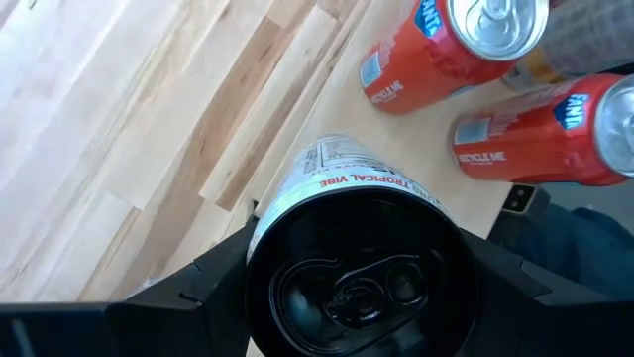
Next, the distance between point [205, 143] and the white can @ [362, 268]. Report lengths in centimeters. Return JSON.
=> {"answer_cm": 34.7}
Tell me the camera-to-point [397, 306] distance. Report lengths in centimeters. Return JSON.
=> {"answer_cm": 8.0}
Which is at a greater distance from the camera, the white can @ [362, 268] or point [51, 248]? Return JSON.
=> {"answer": "point [51, 248]"}
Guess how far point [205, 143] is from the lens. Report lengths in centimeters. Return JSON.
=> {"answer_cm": 38.6}
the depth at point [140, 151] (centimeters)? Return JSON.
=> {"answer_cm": 37.2}
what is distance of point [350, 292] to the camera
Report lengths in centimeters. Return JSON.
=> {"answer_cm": 7.9}
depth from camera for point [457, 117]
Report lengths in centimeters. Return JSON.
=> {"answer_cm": 28.5}
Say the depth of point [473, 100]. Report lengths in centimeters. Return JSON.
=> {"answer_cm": 28.8}
